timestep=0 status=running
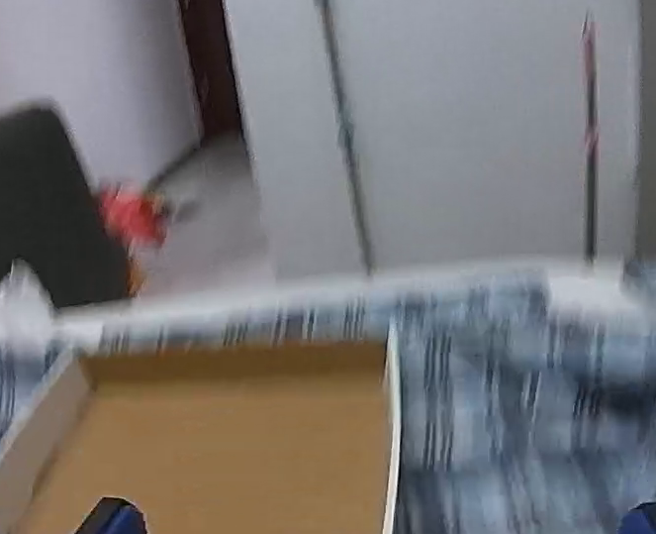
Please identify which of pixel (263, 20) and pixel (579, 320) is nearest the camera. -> pixel (579, 320)
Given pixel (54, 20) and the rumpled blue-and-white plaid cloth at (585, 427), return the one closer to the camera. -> the rumpled blue-and-white plaid cloth at (585, 427)
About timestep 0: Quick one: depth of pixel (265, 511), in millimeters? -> 313 mm
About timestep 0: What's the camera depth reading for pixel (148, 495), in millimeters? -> 334 mm
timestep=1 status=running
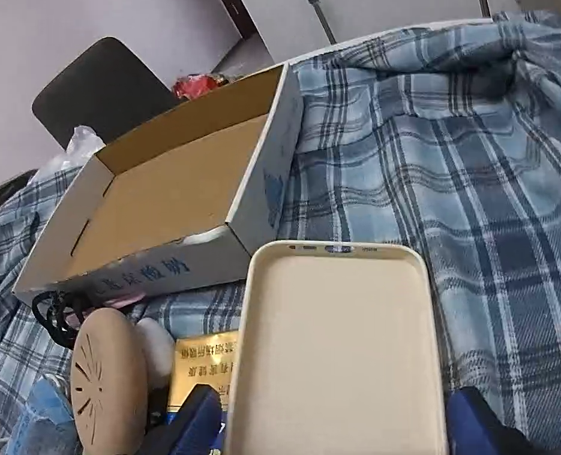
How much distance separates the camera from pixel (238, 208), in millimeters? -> 165 mm
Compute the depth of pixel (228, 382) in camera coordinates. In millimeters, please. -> 132 mm
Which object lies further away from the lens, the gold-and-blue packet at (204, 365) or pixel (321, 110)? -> pixel (321, 110)
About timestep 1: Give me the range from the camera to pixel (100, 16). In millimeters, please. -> 2082 mm
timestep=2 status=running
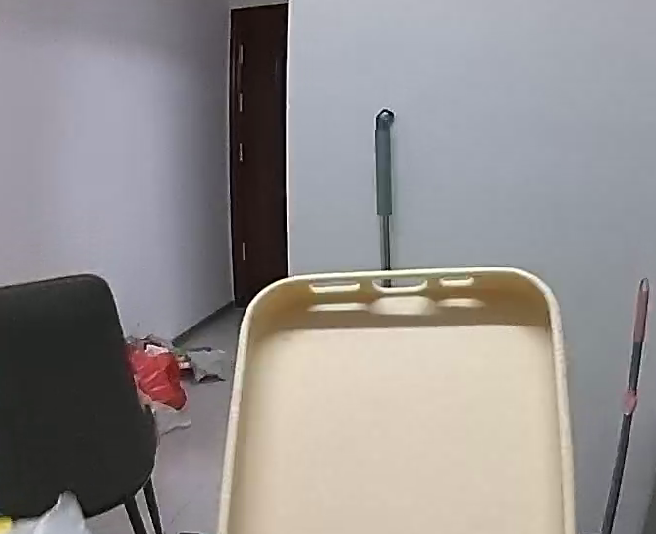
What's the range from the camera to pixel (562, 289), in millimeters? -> 1305 mm
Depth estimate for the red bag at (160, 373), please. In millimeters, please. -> 2494 mm
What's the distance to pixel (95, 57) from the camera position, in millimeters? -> 2617 mm
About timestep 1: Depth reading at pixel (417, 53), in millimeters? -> 226 mm
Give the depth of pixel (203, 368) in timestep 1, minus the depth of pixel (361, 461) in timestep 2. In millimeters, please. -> 22 mm
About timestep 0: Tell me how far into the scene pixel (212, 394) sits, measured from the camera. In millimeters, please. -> 415 mm
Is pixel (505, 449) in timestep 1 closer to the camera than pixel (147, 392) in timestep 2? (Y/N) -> Y
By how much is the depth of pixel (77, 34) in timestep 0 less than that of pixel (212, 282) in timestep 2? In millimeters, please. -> 1275 mm
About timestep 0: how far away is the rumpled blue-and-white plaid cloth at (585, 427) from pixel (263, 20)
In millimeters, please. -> 1257 mm
